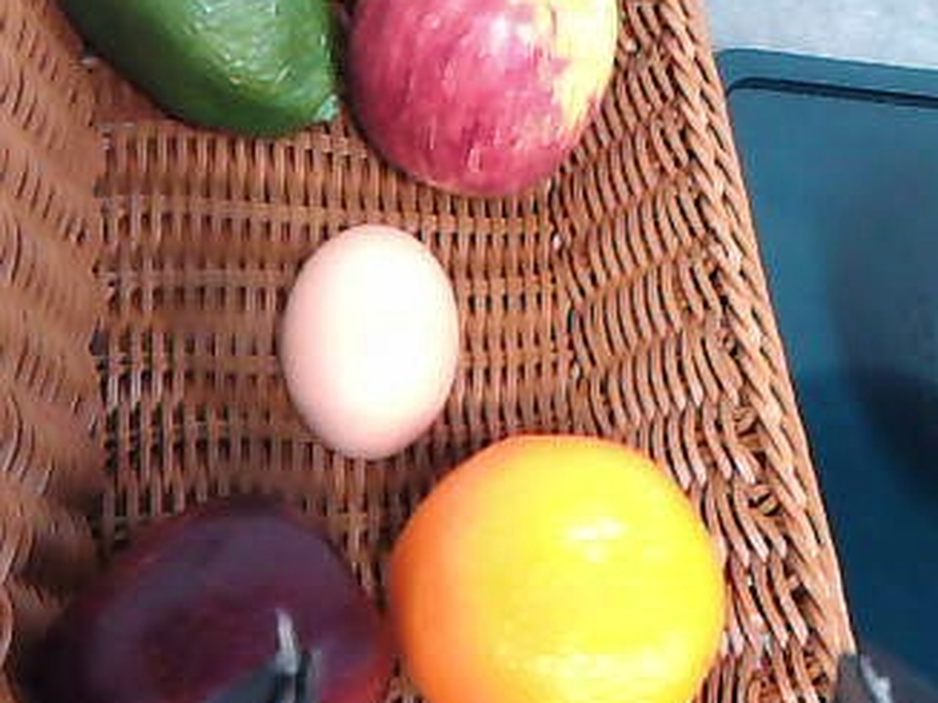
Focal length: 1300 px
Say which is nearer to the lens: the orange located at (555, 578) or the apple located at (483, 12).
orange
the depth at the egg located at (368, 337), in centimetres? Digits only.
31.1
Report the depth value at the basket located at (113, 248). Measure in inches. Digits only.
13.3
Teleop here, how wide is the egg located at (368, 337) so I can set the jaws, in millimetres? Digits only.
43
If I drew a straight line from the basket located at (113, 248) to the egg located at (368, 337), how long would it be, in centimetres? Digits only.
7.9
